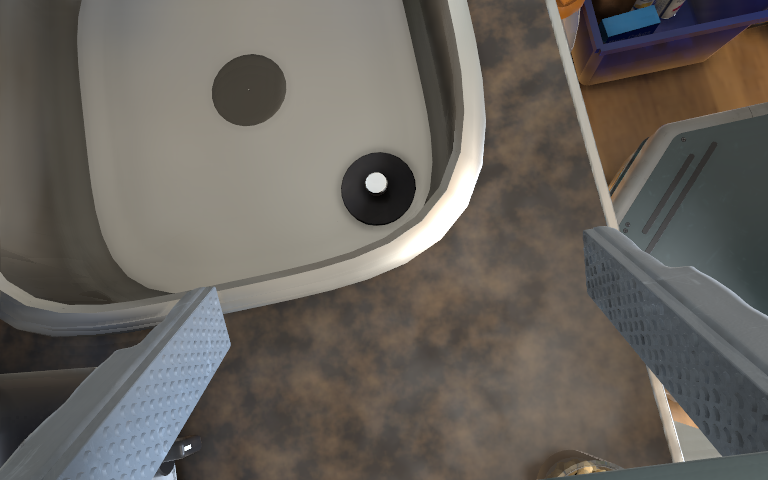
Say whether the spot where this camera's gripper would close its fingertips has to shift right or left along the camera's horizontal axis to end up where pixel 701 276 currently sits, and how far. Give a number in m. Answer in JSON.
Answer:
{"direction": "right", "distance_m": 0.074}

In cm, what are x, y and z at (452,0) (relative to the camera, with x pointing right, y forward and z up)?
(5.0, 42.8, 17.5)

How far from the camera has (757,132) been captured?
1029mm

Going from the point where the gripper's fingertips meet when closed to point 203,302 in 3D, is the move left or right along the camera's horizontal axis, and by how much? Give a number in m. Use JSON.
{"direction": "left", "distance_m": 0.066}

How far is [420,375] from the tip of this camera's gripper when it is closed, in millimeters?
195

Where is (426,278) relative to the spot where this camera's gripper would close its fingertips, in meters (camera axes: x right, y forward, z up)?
(0.023, 0.191, -0.009)

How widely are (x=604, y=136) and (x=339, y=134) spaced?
914mm

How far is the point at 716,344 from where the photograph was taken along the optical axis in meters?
0.117

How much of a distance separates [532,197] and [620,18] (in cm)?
92.3

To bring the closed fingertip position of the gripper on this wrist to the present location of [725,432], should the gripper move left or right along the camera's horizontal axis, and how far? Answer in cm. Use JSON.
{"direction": "right", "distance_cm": 6.2}

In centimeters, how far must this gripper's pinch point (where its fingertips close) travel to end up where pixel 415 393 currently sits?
19.8

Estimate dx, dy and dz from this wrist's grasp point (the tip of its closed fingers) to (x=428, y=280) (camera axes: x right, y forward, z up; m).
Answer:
(0.024, 0.191, -0.010)

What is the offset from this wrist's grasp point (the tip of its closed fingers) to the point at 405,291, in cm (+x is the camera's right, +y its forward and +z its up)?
(0.9, 19.1, -1.7)

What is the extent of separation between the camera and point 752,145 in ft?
3.367

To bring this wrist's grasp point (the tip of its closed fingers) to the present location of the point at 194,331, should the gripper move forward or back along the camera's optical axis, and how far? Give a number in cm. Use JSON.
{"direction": "back", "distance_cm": 2.5}

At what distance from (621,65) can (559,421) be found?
3.503 feet

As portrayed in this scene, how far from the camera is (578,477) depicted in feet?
0.240

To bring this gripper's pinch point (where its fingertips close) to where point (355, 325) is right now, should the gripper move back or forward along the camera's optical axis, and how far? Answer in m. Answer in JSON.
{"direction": "forward", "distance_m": 0.190}

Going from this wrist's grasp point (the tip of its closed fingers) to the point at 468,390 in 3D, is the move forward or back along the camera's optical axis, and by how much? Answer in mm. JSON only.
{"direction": "forward", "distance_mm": 176}

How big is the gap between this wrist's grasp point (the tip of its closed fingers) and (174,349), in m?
0.078
